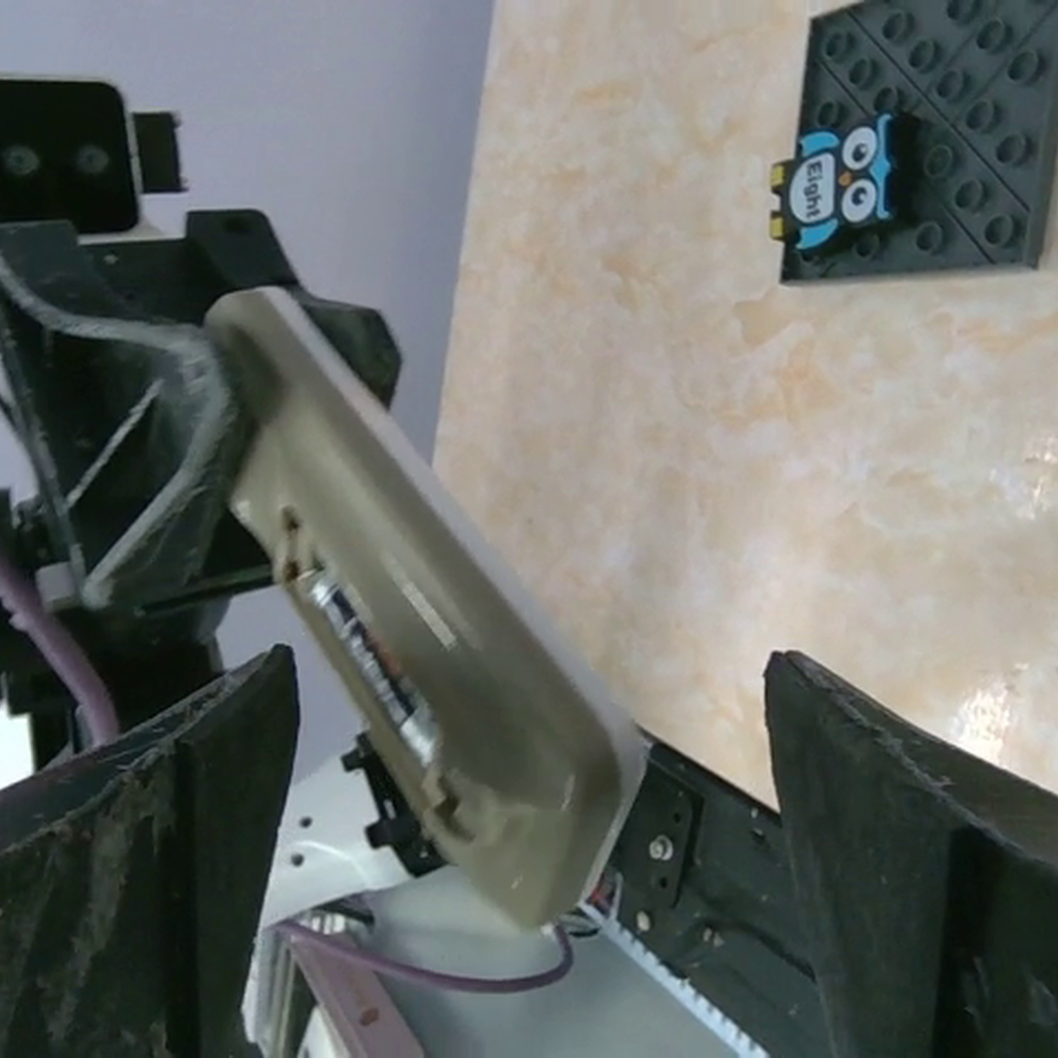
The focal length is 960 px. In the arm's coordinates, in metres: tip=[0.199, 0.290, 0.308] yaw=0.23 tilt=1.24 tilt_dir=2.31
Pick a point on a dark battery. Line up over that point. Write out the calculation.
Dark battery: at (358, 635)
Spot straight below the gripper: (530, 666)
Error right in the image ≈ -0.024 m
Error up in the image ≈ 0.004 m
Image right, in the arm's axes = (cos(yaw), sin(yaw)) = (cos(0.23), sin(0.23)) = (0.974, 0.228)
Image up, in the arm's axes = (-sin(yaw), cos(yaw)) = (-0.228, 0.974)
Move = error right × image right + error up × image up = -0.024 × (0.974, 0.228) + 0.004 × (-0.228, 0.974) = (-0.024, -0.002) m
Goal = tip + move = (0.199, 0.290) + (-0.024, -0.002) = (0.175, 0.288) m
Distance to move = √((-0.024)² + (-0.002)²) = 0.024 m
Lined up to begin with (within 0.02 m)? 0.024 ≥ 0.02, so no
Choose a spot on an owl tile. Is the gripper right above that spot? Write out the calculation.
Owl tile: at (840, 186)
Spot straight below the gripper: (530, 666)
Error right in the image ≈ -0.130 m, ignoring height (the point only appears right of the landing spot because of the viewpoint)
Error up in the image ≈ 0.205 m
Image right, in the arm's axes = (cos(yaw), sin(yaw)) = (cos(0.23), sin(0.23)) = (0.974, 0.228)
Image up, in the arm's axes = (-sin(yaw), cos(yaw)) = (-0.228, 0.974)
Move = error right × image right + error up × image up = -0.130 × (0.974, 0.228) + 0.205 × (-0.228, 0.974) = (-0.173, 0.170) m
Goal = tip + move = (0.199, 0.290) + (-0.173, 0.170) = (0.026, 0.460) m
Distance to move = √((-0.173)² + 0.170²) = 0.243 m
Lined up (within 0.02 m)? 0.243 ≥ 0.02, so no
